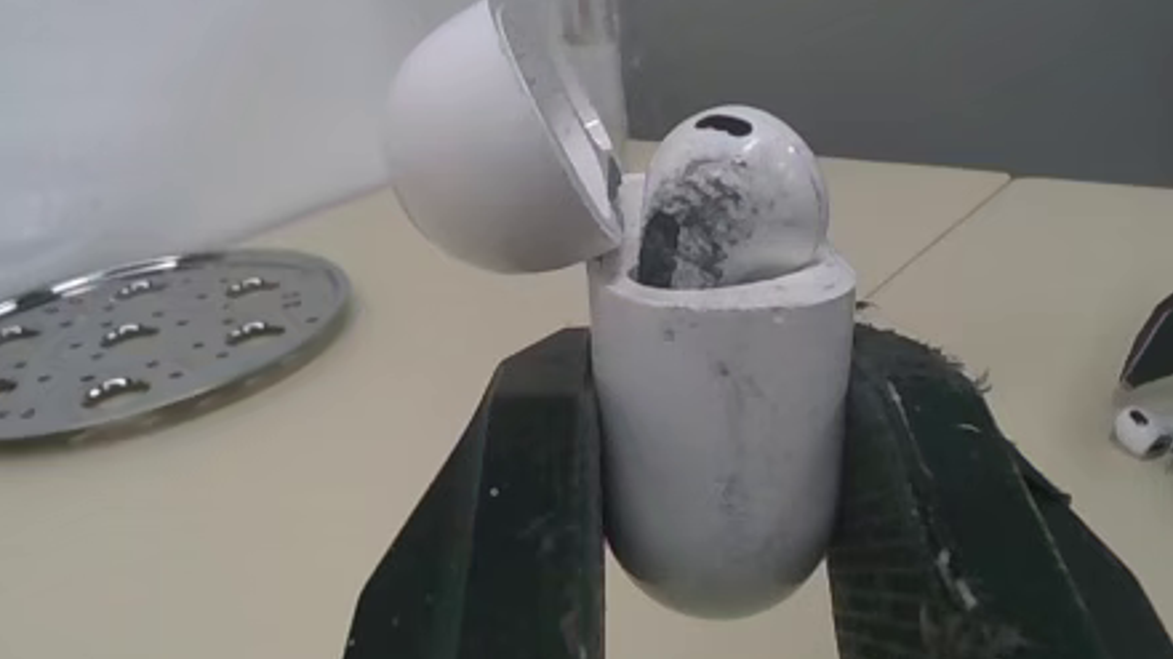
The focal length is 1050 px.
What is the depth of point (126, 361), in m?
0.488
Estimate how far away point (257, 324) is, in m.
0.516
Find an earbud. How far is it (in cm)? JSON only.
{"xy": [737, 196], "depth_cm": 7.7}
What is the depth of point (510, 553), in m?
0.065
